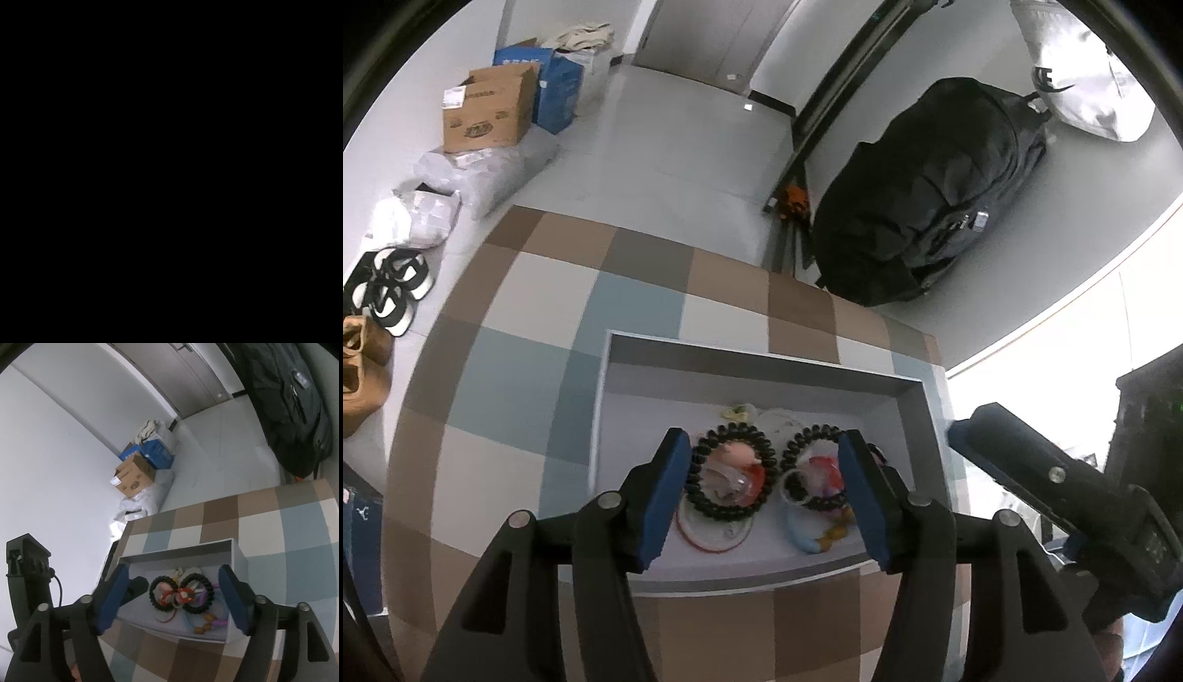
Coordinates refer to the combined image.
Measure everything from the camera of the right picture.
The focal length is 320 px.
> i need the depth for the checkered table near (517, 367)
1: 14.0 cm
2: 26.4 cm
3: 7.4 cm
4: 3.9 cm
1: 14.0 cm
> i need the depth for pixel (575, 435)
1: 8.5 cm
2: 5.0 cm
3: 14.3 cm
3: 14.3 cm
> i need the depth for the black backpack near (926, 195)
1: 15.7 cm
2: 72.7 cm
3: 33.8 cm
3: 33.8 cm
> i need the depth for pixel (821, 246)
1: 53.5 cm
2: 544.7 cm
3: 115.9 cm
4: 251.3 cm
1: 53.5 cm
